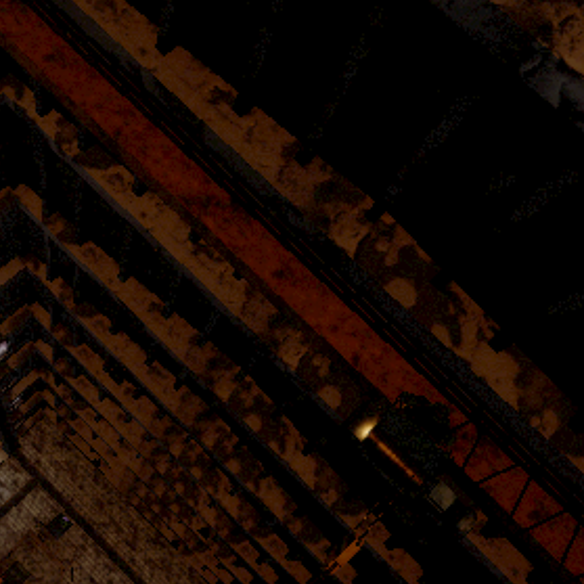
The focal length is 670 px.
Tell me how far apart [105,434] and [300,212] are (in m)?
27.1

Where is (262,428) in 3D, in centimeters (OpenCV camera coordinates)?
(-93, 393, 1890)

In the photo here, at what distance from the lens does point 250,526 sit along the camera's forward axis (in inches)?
1039

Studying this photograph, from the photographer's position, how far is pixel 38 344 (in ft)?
102

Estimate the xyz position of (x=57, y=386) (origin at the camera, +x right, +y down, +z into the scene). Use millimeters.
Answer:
(-12970, 5187, 34876)

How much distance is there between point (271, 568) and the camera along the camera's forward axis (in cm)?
3028

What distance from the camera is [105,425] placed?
3485cm

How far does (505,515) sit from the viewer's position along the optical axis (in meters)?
8.91

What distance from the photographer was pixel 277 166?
1145 centimetres

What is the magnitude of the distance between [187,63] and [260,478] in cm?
1512

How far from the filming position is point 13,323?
26.7 m

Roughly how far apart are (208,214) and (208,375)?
33.8 feet

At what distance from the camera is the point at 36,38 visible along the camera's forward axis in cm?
976

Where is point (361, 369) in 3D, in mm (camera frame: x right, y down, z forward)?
(847, 1076, 9179)

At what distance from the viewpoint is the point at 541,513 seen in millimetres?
9131

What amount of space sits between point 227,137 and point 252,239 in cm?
267

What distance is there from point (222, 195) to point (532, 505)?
5.84m
